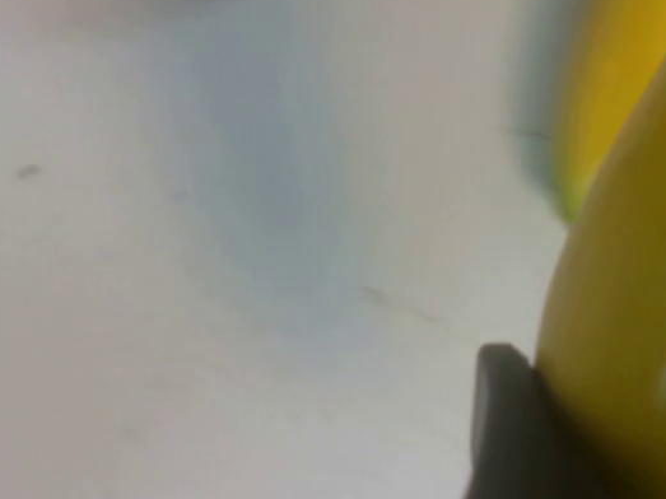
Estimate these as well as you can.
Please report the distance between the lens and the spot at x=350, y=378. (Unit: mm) Around 255 mm.
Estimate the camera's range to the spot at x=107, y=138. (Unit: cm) Around 24.8 cm.
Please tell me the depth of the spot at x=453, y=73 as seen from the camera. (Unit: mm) Around 245 mm.
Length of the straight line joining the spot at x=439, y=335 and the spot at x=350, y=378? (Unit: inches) Around 1.3 in.
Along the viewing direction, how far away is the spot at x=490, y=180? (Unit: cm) Around 24.9 cm.
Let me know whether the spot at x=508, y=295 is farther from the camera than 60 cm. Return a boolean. False
